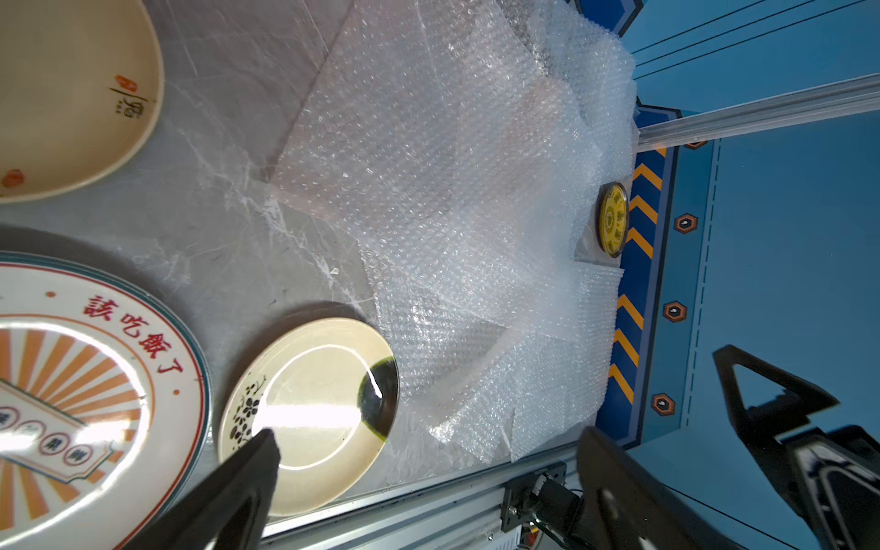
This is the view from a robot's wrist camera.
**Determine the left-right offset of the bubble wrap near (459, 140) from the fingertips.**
Right by 3.5 cm

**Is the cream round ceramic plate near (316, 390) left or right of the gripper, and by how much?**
Left by 9.9 cm

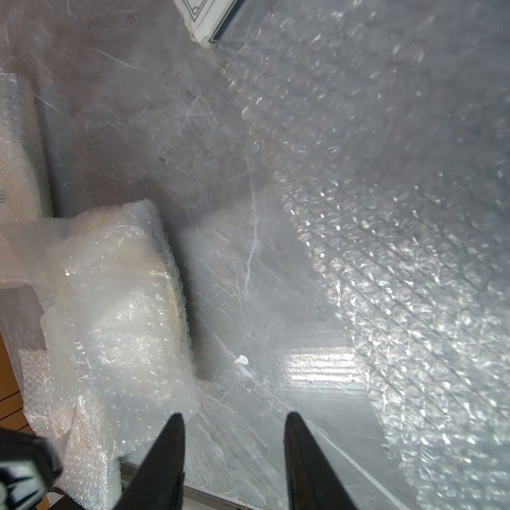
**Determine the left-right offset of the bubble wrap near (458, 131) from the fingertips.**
Right by 9.2 cm

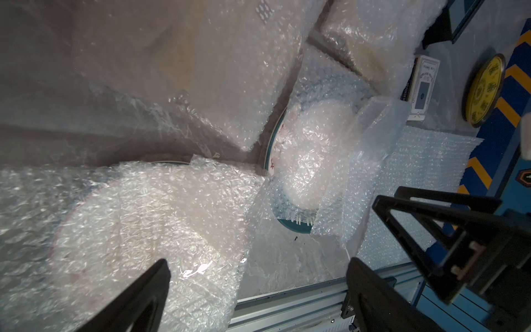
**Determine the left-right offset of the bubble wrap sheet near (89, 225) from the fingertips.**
Left by 13.1 cm

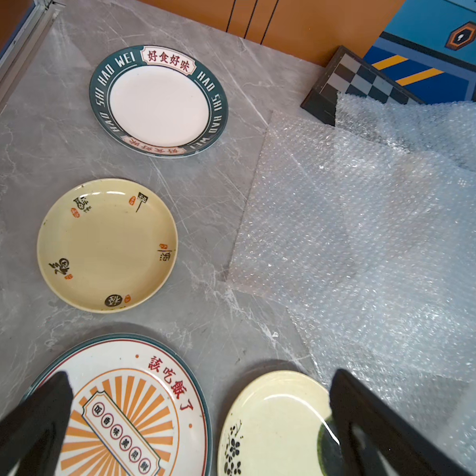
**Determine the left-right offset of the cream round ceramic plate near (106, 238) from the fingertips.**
Left by 11.3 cm

